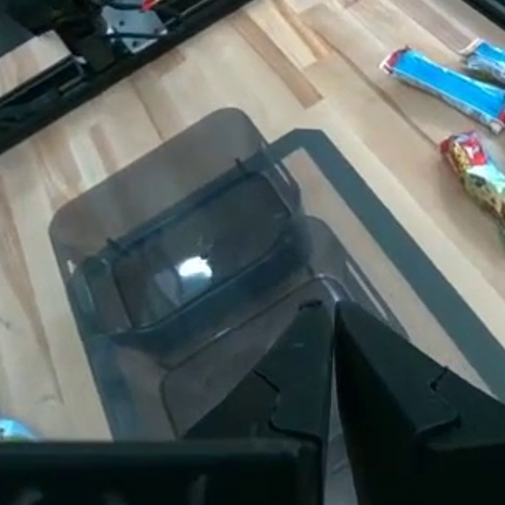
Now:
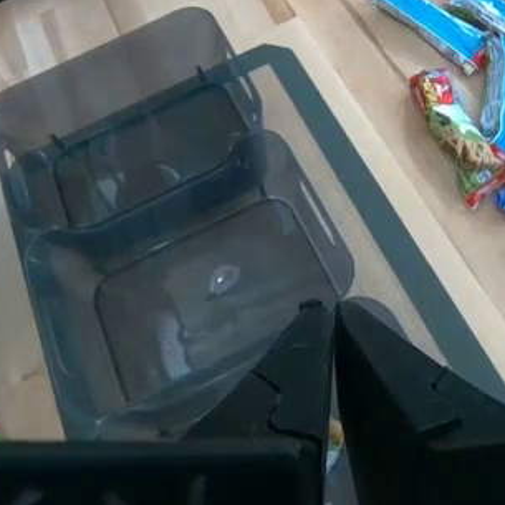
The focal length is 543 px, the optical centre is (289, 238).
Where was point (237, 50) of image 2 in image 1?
[270, 139]
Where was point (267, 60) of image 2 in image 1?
[300, 143]
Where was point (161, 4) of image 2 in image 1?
[196, 106]
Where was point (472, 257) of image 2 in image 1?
out of view
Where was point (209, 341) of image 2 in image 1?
hidden
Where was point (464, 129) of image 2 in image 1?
[500, 188]
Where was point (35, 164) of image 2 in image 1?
[95, 268]
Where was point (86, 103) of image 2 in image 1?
[137, 206]
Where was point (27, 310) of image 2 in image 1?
[98, 410]
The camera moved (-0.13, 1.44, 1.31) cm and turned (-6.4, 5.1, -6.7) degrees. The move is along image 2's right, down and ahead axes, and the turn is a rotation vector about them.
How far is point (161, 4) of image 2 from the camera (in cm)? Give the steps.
In image 1: (196, 106)
Lens distortion: small
Corrected for the turn = (196, 106) rotated by (6.4, -5.1, 6.7) degrees = (162, 23)
Shift in y = 23 - 4 = 19 px
Pixels from centre = 23 - 238 = -215 px
Depth = (focal length × move down - pixels from centre × move ahead) / shift = (543 × 1.44 - (-215) × 1.31) / 19 = (781.92 - (-281.65)) / 19 = 1063.57 / 19 = 56.0 cm
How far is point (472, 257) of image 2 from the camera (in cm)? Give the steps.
In image 1: out of view, so can't triangulate
Depth by eye ≈ 40.4 cm
